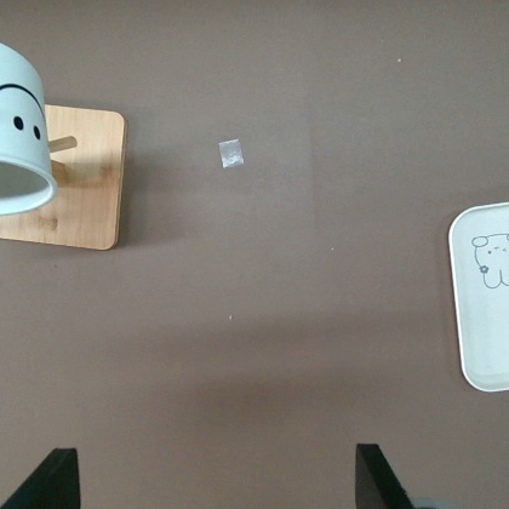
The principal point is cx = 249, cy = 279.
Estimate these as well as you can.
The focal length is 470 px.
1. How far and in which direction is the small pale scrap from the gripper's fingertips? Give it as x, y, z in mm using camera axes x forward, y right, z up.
(377, -12, 209)
